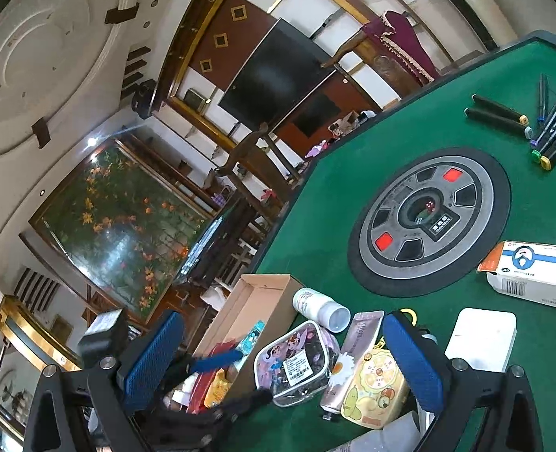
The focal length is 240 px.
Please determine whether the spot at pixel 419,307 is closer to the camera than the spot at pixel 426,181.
yes
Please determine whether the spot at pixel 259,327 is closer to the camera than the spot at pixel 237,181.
yes
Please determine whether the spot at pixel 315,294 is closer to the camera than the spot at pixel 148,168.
yes
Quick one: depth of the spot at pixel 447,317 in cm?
14.8
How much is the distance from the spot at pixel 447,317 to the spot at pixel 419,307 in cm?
3.1
